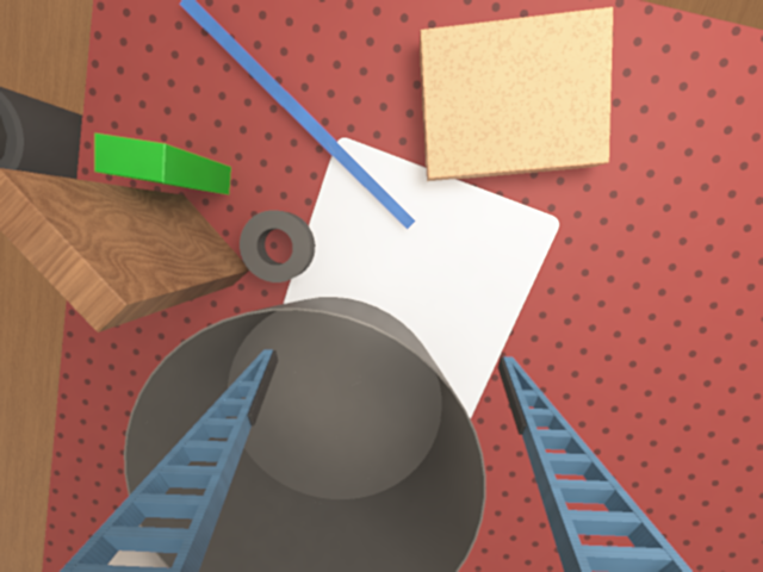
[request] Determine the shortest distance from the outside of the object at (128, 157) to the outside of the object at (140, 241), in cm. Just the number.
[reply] 0.6
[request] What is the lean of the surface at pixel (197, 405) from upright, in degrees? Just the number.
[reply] 8
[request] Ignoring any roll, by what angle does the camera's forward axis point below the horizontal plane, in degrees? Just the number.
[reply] 80
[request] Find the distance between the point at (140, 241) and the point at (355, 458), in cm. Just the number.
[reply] 26.9
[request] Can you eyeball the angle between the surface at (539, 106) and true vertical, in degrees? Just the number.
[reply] 90
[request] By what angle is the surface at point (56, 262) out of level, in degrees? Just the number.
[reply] 0
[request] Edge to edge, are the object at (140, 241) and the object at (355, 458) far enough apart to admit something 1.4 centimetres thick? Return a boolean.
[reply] True
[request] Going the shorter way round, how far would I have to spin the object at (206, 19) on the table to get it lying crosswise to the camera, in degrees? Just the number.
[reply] 44
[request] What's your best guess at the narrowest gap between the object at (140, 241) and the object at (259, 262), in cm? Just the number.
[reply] 0.8
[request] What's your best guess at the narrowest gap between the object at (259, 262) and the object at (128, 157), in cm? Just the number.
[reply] 3.5
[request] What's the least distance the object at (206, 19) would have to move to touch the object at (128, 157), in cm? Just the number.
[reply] 7.0
